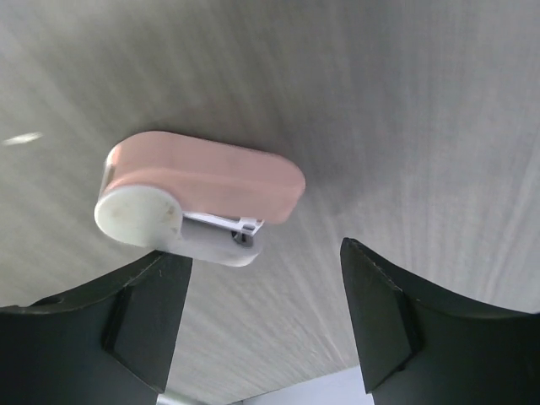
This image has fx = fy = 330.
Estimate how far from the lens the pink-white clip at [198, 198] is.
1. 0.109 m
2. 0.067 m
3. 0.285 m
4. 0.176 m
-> 1
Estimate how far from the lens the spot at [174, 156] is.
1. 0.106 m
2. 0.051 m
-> 1
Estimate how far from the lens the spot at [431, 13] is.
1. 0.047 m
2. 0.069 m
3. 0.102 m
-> 3
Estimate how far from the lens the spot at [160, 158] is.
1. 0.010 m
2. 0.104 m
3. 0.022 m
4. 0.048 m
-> 2
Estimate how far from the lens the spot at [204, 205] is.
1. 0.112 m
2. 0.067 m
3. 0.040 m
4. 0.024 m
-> 1
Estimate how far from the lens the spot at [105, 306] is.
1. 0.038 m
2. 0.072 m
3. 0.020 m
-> 2
